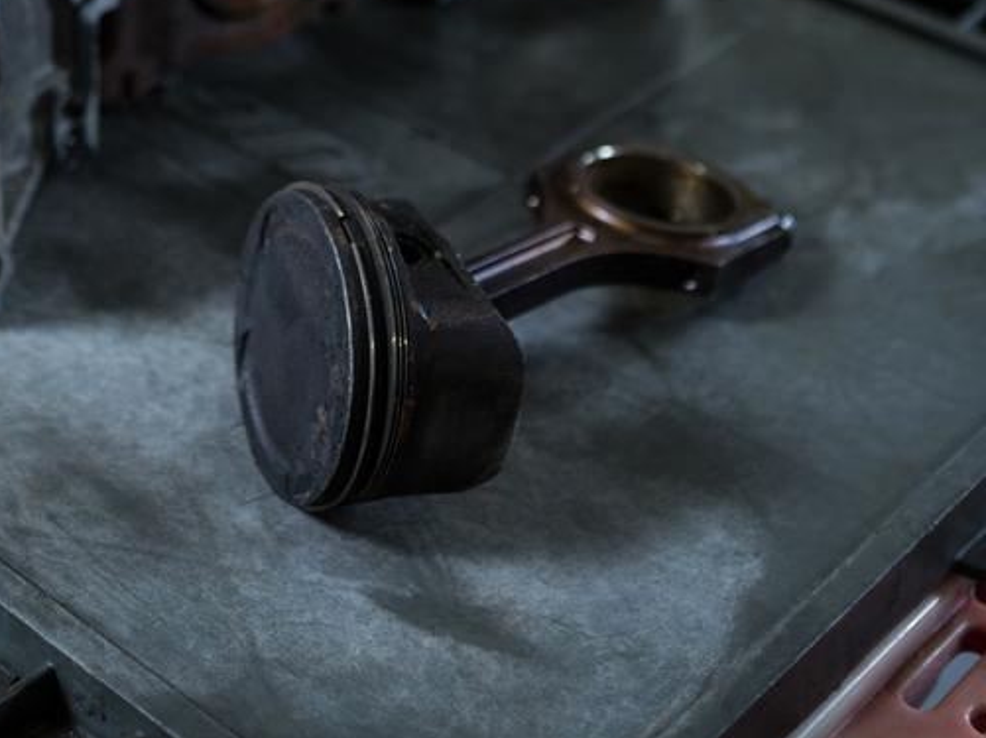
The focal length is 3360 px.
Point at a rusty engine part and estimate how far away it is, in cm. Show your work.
Pixel: (439, 321)
Opposite edges: (243, 406), (744, 185)
Apparent size = sqrt((744 - 243)**2 + (406 - 185)**2) = 548 px
Physical size ~ 16.5 cm
Distance = focal length * physical size / apparent size = 3360 * 16.5 / 548 = 101.2 cm
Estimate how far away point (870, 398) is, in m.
1.093
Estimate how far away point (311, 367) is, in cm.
100.1
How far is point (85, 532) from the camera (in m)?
1.017
